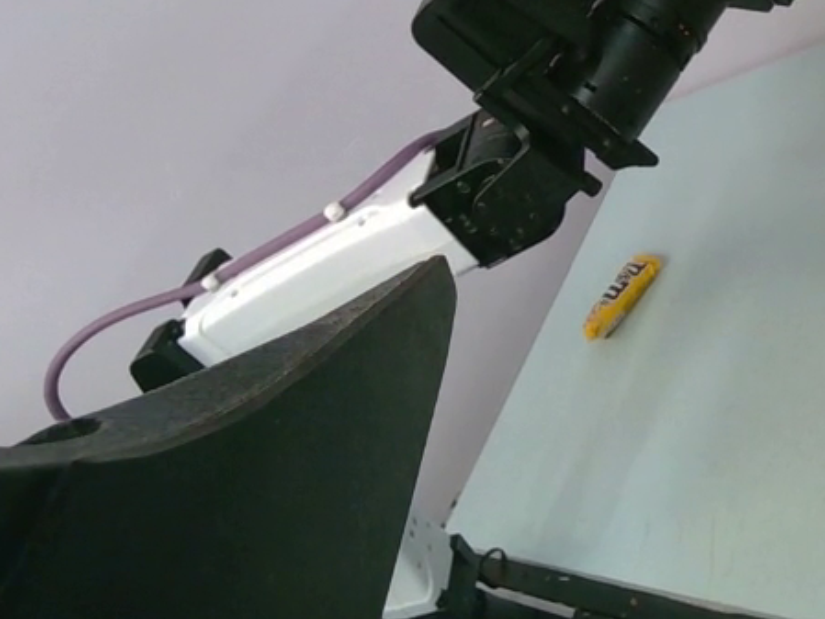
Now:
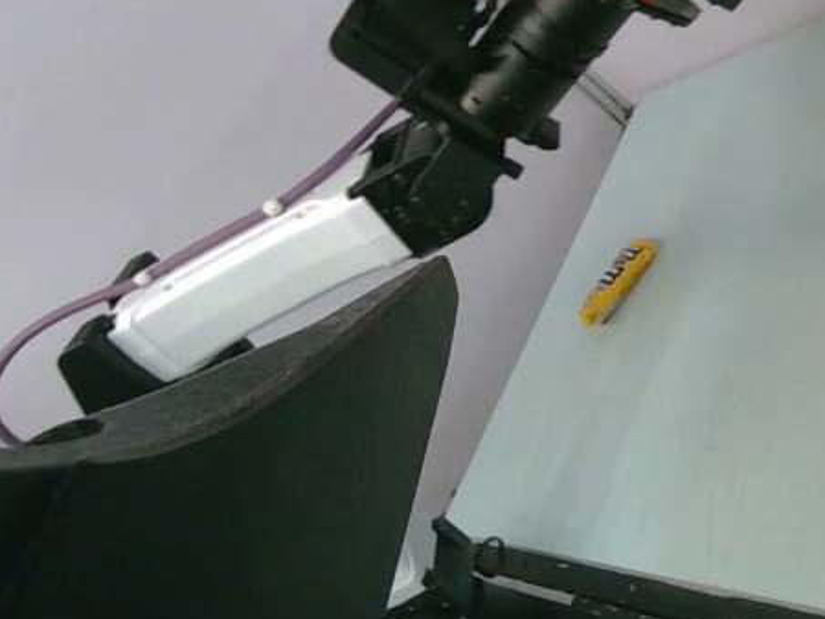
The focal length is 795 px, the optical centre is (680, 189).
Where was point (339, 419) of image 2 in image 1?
on the gripper
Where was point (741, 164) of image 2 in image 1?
[746, 182]
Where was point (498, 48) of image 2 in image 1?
moved
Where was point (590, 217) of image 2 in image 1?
[594, 231]
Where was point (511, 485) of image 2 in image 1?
[513, 498]
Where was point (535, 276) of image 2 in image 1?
[538, 288]
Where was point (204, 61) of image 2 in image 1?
[218, 70]
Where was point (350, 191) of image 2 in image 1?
moved
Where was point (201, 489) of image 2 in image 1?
on the gripper
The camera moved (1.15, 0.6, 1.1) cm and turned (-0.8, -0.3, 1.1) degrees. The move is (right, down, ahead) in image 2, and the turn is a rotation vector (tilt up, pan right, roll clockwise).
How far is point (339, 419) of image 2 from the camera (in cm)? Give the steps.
Match in image 1: it moves with the camera, so can't triangulate
Depth ~ 9.7 cm
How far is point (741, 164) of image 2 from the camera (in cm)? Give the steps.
Match in image 1: (746, 182)
Lens distortion: small
With the camera's turn undone = (746, 182) rotated by (0.8, 0.3, -1.1) degrees = (750, 170)
Disparity in x = 750 - 741 = 9 px, too small to triangulate
Depth ~ 95.9 cm
